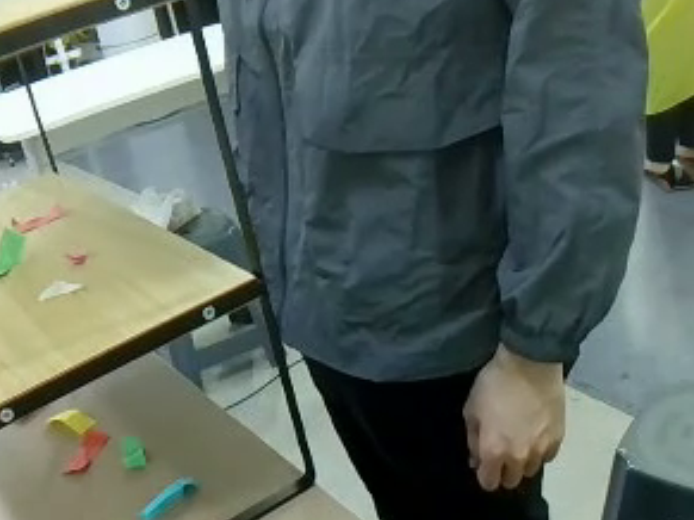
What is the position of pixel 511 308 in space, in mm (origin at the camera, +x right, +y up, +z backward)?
(112, -32, -581)

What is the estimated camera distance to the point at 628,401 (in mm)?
1880

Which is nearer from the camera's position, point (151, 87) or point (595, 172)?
point (595, 172)

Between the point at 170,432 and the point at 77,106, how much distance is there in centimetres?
142.5

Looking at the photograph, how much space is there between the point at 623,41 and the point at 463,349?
279 millimetres

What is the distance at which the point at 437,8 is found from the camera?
21.98 inches

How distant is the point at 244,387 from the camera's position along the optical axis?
236.0 centimetres

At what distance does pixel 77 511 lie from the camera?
59.0 centimetres

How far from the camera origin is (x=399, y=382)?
29.02 inches

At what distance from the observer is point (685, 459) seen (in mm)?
1138

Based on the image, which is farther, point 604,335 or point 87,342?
point 604,335

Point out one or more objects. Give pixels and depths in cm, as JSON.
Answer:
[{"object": "shelf", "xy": [51, 306], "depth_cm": 52.3}]

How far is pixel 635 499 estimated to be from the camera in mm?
1169

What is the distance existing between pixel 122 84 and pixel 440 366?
156.2 cm

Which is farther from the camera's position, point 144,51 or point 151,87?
point 144,51

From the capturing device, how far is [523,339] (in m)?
0.583

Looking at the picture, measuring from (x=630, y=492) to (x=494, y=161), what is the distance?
2.429 feet

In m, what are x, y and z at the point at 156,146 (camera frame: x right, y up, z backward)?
(-0.964, 0.587, -4.293)
